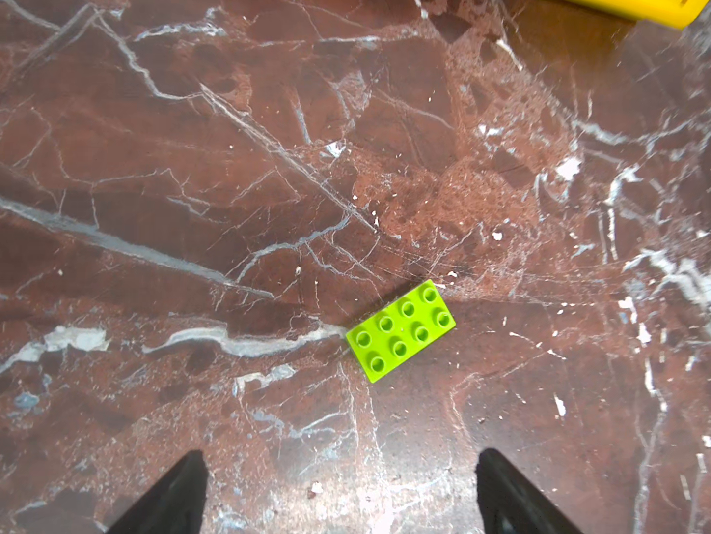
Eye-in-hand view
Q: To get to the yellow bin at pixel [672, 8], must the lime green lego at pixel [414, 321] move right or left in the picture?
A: right
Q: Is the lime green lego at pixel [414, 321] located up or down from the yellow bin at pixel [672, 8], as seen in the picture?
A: down
